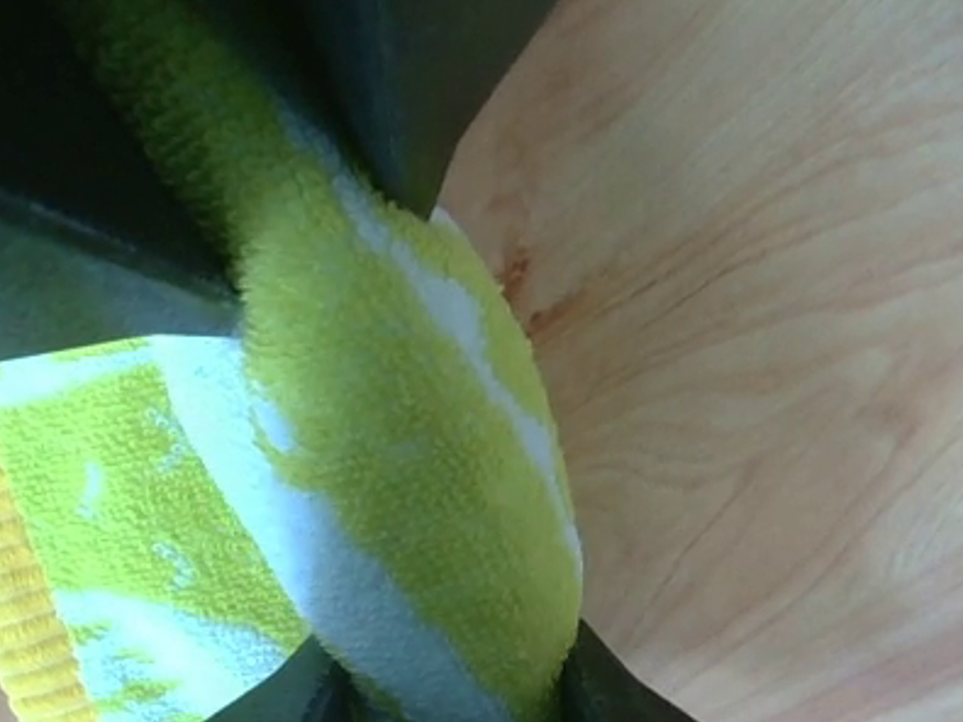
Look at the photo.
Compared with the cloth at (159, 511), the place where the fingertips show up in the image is lower.
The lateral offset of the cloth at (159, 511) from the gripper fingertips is 4cm left.
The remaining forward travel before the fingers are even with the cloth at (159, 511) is 1cm.
